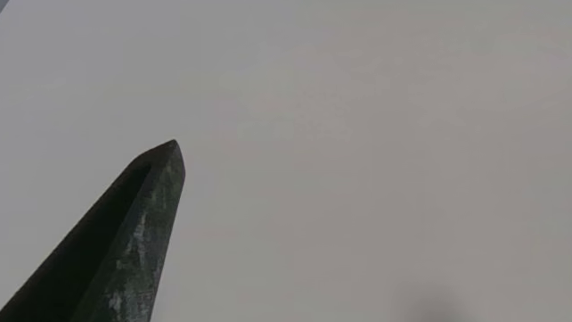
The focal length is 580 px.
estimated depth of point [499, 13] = 0.303 m
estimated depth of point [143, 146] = 0.284 m
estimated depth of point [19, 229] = 0.261 m
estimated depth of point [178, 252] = 0.231 m
